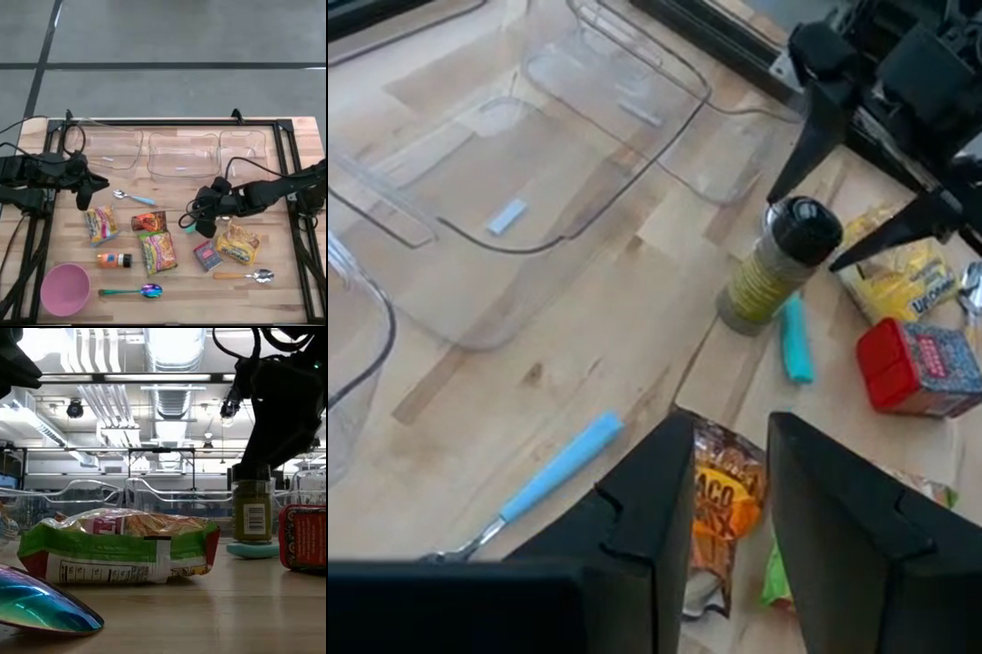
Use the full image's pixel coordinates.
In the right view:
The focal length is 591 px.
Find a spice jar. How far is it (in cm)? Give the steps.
Location: (770, 264)
Endpoints: (722, 317), (822, 205)
Span in the image = √((822 - 722)² + (317 - 205)²) = 150 px
Physical span ≈ 11.0 cm
Distance = focal length · physical span / span in the image = 591 · 11.0 / 150 = 43.3 cm
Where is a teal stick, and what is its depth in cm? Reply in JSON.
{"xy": [794, 340], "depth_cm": 45.1}
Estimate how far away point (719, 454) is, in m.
0.376
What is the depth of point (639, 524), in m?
0.065
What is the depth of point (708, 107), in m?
0.608
